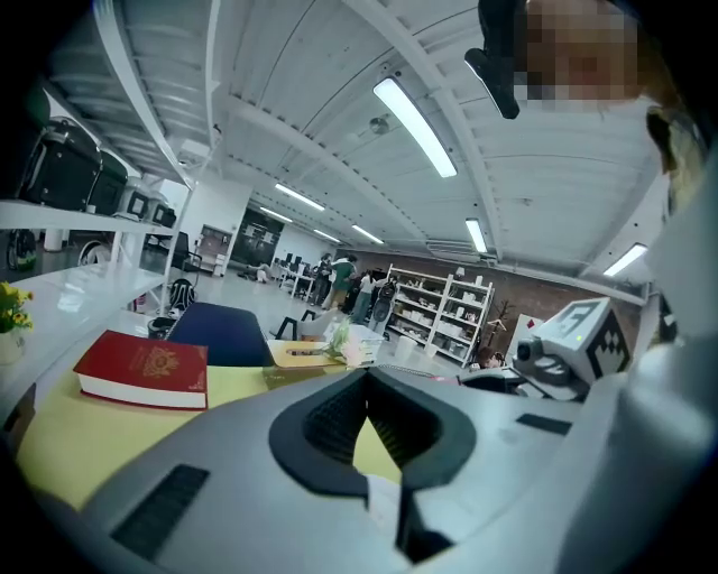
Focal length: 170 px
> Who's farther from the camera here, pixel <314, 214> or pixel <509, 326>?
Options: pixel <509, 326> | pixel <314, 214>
pixel <314, 214>
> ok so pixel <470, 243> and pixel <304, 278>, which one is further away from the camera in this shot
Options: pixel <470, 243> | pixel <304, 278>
pixel <304, 278>
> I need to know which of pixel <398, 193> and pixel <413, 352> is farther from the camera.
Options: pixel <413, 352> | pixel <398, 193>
pixel <413, 352>
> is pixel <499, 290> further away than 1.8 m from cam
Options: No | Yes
Yes
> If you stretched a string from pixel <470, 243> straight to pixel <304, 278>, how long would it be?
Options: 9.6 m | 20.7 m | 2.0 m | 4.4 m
4.4 m
